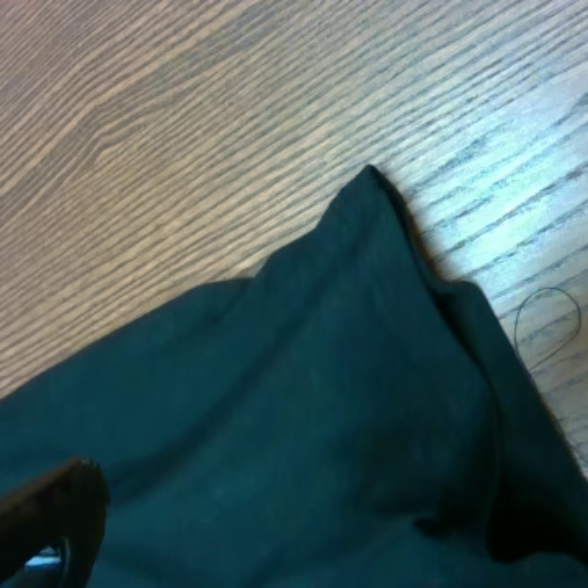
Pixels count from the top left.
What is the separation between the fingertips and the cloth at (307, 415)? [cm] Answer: About 12.0 cm.
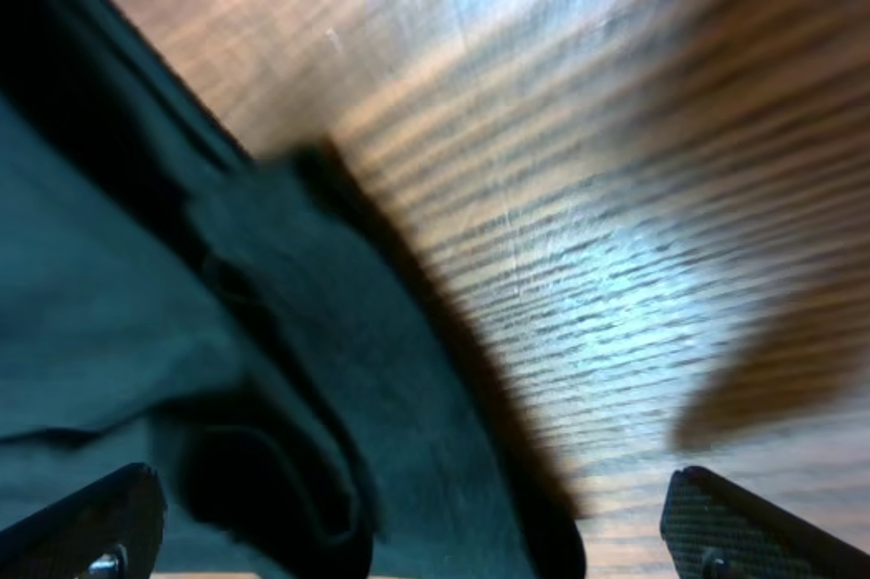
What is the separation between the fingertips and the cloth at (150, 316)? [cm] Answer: About 7.3 cm.
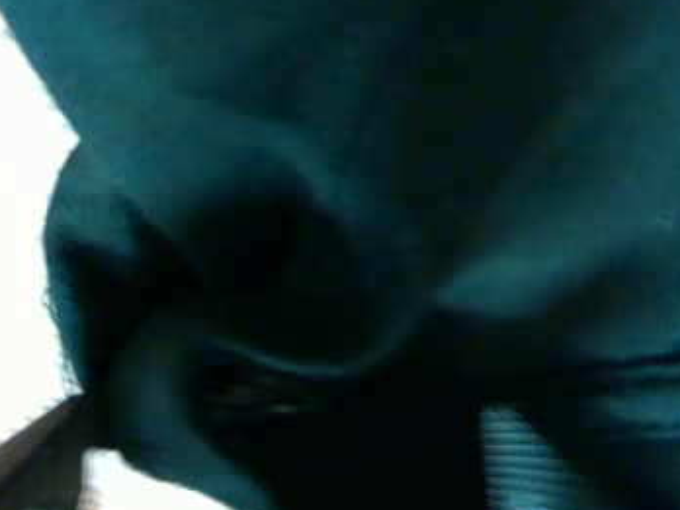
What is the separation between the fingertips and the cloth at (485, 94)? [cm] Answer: About 7.3 cm.
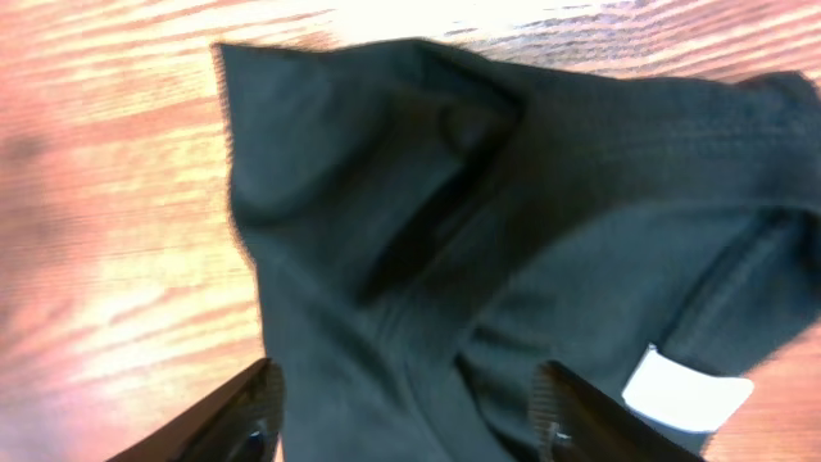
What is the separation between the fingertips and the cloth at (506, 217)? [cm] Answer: About 9.9 cm.
